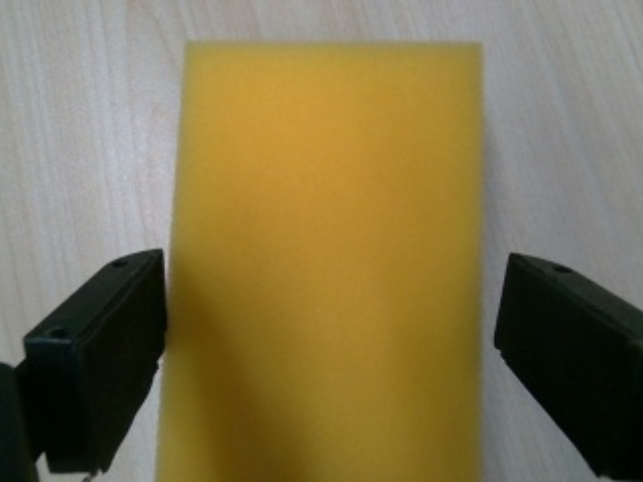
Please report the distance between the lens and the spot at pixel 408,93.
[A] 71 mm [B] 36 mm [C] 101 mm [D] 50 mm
C
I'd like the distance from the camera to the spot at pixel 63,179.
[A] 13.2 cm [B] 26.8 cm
A
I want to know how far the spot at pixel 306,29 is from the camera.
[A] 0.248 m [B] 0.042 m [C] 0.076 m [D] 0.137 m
D
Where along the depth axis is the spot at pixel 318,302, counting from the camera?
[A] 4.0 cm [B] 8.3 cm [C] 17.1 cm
B
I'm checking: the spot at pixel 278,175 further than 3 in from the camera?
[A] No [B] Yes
B
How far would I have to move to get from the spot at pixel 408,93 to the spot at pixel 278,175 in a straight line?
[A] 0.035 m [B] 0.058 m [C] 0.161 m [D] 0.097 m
A
